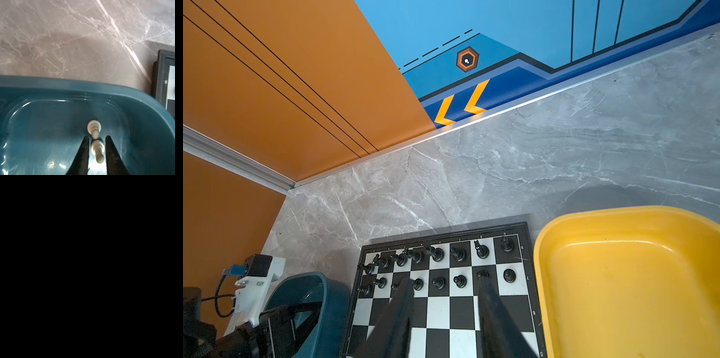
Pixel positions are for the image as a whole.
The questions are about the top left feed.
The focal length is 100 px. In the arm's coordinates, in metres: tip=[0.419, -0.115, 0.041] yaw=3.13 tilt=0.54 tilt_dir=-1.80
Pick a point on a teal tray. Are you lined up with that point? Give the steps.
Teal tray: at (67, 84)
Where the gripper would land: (95, 138)
Gap right in the image ≈ -0.022 m
Gap up in the image ≈ 0.049 m
Image right, in the arm's axes = (cos(yaw), sin(yaw)) = (cos(3.13), sin(3.13)) = (-1.000, 0.012)
Image up, in the arm's axes = (-sin(yaw), cos(yaw)) = (-0.012, -1.000)
Move = gap right · image right + gap up · image up = -0.022 · (-1.000, 0.012) + 0.049 · (-0.012, -1.000) = (0.021, -0.049) m
Goal = tip + move = (0.419, -0.115) + (0.021, -0.049) = (0.440, -0.164) m
Distance to move = √(0.021² + (-0.049)²) = 0.053 m
Lined up (within 0.02 m)? 0.053 ≥ 0.02, so no
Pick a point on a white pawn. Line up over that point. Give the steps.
White pawn: at (98, 149)
Where the gripper would land: (95, 138)
Gap right in the image ≈ 0.003 m
Gap up in the image ≈ -0.013 m
Image right, in the arm's axes = (cos(yaw), sin(yaw)) = (cos(3.13), sin(3.13)) = (-1.000, 0.012)
Image up, in the arm's axes = (-sin(yaw), cos(yaw)) = (-0.012, -1.000)
Move = gap right · image right + gap up · image up = 0.003 · (-1.000, 0.012) + (-0.013) · (-0.012, -1.000) = (-0.003, 0.013) m
Goal = tip + move = (0.419, -0.115) + (-0.003, 0.013) = (0.416, -0.102) m
Distance to move = √((-0.003)² + 0.013²) = 0.013 m
Lined up before the move (within 0.02 m)? 0.013 < 0.02, so yes
